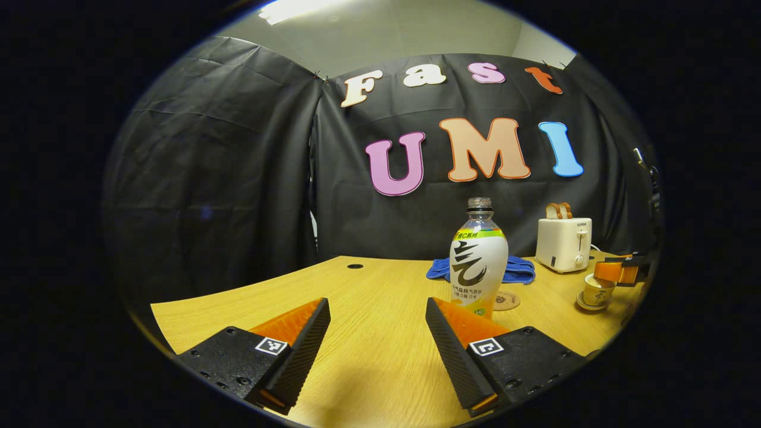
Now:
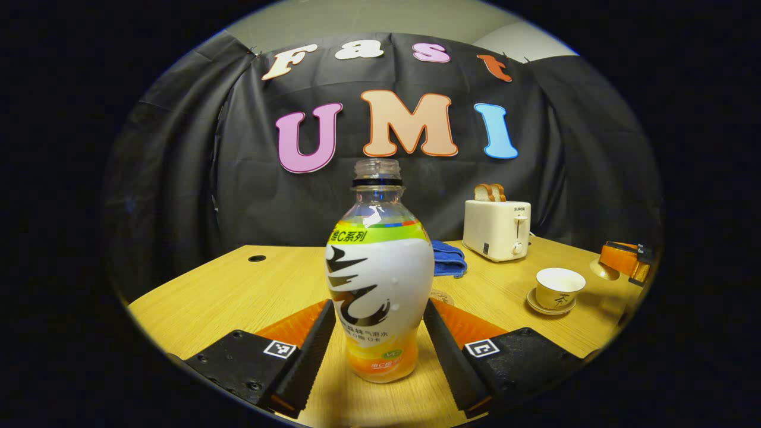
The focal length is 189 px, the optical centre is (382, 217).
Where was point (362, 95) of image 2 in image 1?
[441, 124]
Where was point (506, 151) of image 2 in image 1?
[573, 169]
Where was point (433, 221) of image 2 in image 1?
[512, 238]
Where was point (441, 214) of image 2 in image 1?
[519, 233]
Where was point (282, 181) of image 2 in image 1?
[375, 202]
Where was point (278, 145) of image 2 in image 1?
[370, 170]
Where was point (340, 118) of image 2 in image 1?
[424, 146]
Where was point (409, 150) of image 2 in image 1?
[488, 174]
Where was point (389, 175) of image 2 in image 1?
[486, 206]
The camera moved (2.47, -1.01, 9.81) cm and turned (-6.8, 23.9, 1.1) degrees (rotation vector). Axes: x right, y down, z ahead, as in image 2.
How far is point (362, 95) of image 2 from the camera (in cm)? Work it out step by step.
Match in image 1: (441, 124)
Lens distortion: too large to triangulate
Depth by eye ≈ 59.0 cm
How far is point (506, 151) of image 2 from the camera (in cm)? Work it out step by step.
Match in image 1: (573, 169)
Lens distortion: too large to triangulate
Depth by eye ≈ 63.2 cm
